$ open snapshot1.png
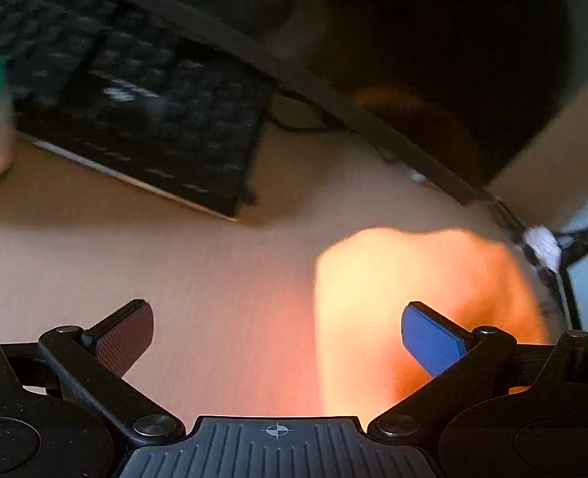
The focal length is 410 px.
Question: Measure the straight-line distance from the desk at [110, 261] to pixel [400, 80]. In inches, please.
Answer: 9.0 inches

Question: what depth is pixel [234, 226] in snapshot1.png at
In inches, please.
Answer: Looks like 12.0 inches.

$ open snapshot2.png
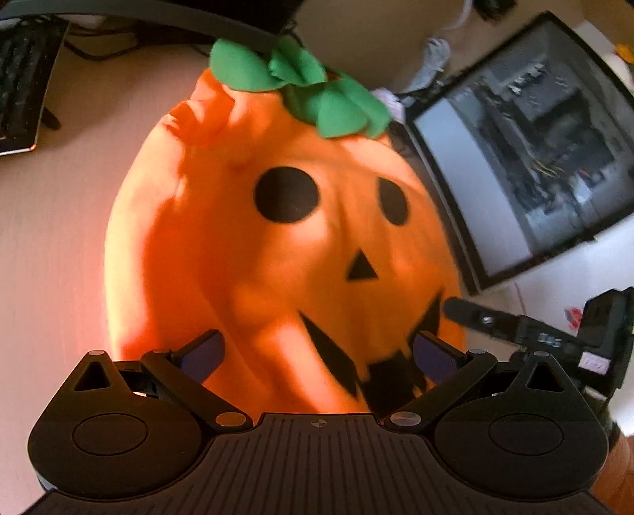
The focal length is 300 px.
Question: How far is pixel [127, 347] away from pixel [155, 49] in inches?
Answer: ~12.5 inches

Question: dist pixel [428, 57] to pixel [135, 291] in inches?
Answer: Around 22.4 inches, point to point.

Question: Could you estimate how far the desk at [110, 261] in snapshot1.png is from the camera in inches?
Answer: About 9.4 inches from the camera.

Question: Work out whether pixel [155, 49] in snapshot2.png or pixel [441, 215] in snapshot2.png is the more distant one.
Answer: Pixel [441, 215] in snapshot2.png, I'd say.

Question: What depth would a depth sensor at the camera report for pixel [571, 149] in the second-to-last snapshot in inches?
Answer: It's roughly 19.5 inches from the lens.

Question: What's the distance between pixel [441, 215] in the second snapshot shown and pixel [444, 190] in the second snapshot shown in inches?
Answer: approx 1.7 inches

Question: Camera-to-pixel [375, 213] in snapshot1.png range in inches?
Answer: I'd say 16.1 inches.

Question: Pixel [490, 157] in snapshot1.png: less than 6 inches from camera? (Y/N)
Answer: N

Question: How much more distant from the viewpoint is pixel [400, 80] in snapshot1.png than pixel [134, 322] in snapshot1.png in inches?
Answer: My estimate is 6.1 inches.

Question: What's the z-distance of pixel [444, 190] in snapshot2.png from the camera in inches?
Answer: It's roughly 17.8 inches from the lens.

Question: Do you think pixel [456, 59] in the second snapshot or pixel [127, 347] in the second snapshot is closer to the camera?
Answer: It looks like pixel [127, 347] in the second snapshot is nearer.

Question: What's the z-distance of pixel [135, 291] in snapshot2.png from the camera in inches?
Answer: Maybe 4.4 inches.

